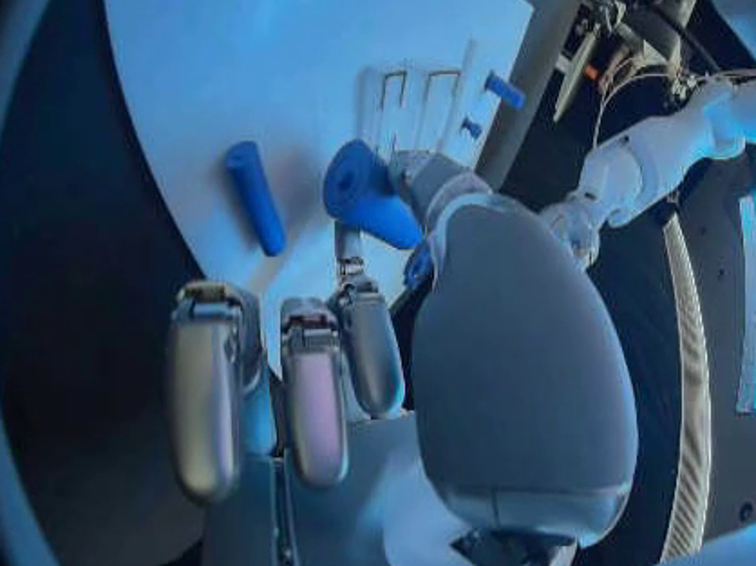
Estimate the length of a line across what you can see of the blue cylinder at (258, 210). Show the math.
Real size ≈ 4.8 cm
Edge pixels: (237, 145), (273, 255)
Apparent size = √((273 - 237)² + (255 - 145)²) = 116 px
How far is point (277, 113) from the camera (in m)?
0.09
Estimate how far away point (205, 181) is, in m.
0.08
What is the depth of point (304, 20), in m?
0.08
